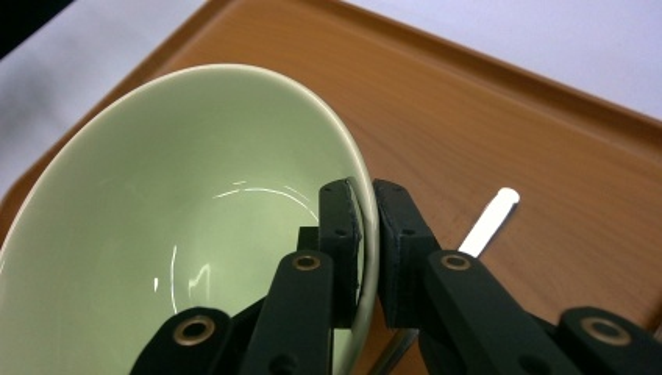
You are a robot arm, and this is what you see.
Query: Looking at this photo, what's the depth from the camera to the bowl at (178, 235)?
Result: roughly 17.6 cm
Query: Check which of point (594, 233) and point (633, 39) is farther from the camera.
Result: point (633, 39)
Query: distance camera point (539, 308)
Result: roughly 13.1 cm
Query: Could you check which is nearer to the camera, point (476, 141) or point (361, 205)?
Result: point (361, 205)
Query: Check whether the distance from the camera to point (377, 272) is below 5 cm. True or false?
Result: false
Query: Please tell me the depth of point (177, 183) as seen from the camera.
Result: roughly 17.3 cm
